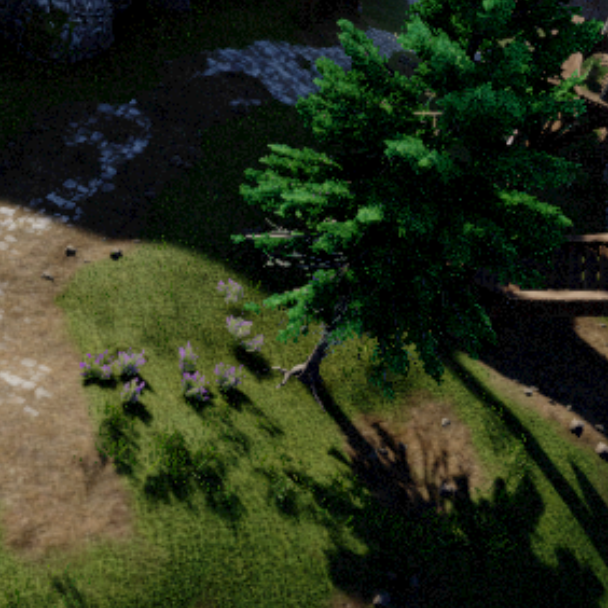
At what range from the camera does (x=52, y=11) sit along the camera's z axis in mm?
20507

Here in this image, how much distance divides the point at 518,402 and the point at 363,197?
815 cm

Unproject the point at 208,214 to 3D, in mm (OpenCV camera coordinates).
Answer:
(-2550, -2317, 18030)

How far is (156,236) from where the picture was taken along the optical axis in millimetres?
17458

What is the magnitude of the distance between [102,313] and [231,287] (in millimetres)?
3071

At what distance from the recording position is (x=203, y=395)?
14479 mm

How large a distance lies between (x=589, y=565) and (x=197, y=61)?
701 inches

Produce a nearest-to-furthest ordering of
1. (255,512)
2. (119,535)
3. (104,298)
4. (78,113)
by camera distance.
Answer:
(119,535), (255,512), (104,298), (78,113)

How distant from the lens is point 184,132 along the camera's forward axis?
19819mm

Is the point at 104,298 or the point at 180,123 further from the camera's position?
the point at 180,123

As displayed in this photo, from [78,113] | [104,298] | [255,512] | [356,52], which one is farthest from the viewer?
[78,113]

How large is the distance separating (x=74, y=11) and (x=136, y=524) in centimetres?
1595

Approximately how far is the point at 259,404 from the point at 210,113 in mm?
9850

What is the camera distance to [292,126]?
812 inches

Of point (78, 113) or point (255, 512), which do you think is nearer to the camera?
point (255, 512)

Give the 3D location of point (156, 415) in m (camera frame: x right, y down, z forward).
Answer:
(-2.96, 2.22, 13.53)

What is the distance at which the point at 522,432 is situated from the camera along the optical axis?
15.6 m

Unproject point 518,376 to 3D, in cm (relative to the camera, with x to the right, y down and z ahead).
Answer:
(539, 186, 1768)

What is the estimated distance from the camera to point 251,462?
13.1m

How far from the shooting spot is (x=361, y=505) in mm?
13308

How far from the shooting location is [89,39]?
21.1m

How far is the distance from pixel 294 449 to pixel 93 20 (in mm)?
14882

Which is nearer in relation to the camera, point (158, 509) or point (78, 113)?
point (158, 509)
